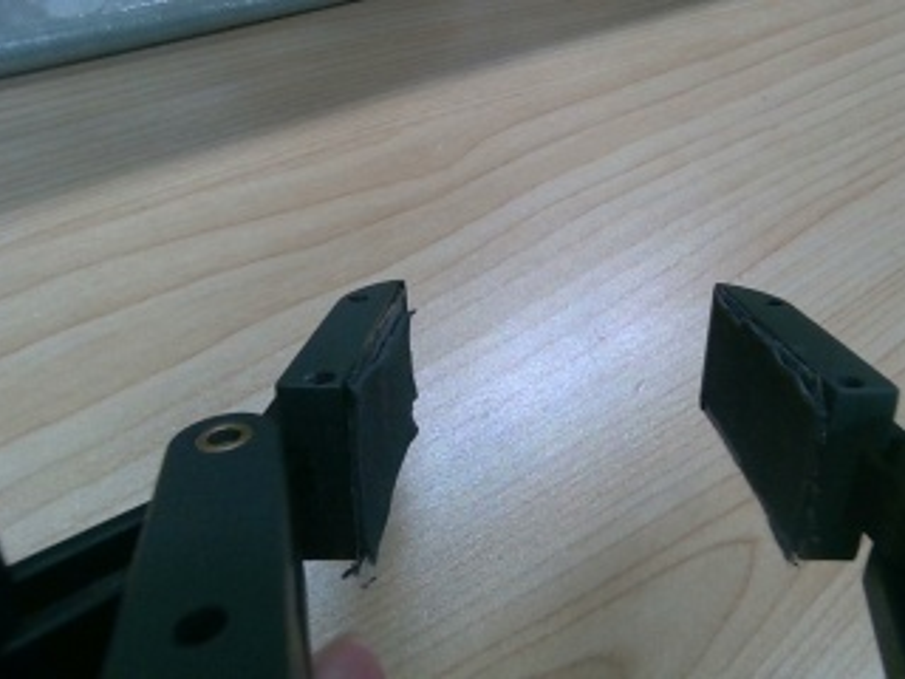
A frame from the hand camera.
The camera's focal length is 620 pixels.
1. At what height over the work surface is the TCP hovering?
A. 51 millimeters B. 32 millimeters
B.
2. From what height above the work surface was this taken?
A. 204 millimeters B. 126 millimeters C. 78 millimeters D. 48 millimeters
B.
